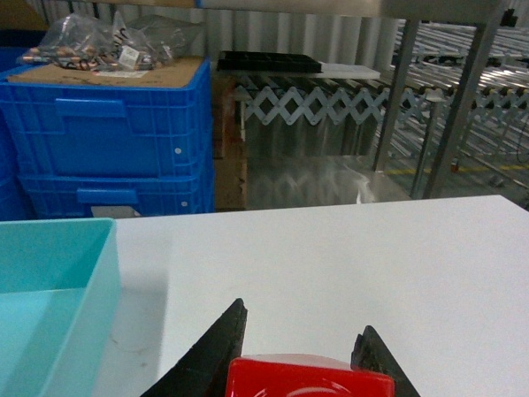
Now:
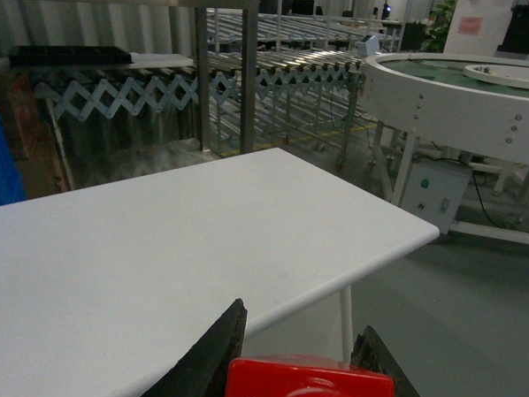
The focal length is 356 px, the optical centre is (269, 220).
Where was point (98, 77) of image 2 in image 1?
[288, 84]
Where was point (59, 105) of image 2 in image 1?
[250, 108]
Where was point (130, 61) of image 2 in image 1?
[319, 70]
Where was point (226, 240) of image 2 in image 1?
[464, 320]
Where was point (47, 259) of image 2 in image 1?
[261, 290]
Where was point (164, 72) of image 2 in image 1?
[349, 83]
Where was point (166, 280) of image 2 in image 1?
[399, 362]
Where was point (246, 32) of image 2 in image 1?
[476, 49]
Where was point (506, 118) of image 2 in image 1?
out of view
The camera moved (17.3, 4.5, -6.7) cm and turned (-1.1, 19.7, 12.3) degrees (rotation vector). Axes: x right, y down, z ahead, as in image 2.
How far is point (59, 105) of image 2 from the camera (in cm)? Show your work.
Match in image 1: (250, 108)
Lens distortion: small
With the camera's turn undone = (250, 108) rotated by (1.1, -19.7, -12.3) degrees = (92, 111)
Shift in x = 92 - 59 = 33 px
Pixels from centre = 92 - 269 = -177 px
Depth = (focal length * move right - pixels from centre * move ahead) / shift = (356 * 17.3 - (-177) * (-6.7)) / 33 = (6158.8 - 1185.9) / 33 = 4972.9 / 33 = 150.7 cm
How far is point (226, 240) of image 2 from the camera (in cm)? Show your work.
Match in image 1: (464, 320)
Lens distortion: small
With the camera's turn undone = (464, 320) rotated by (1.1, -19.7, -12.3) degrees = (339, 275)
Shift in x = 339 - 226 = 113 px
Pixels from centre = 339 - 269 = 70 px
Depth = (focal length * move right - pixels from centre * move ahead) / shift = (356 * 17.3 - 70 * (-6.7)) / 113 = (6158.8 - (-469)) / 113 = 6627.8 / 113 = 58.7 cm
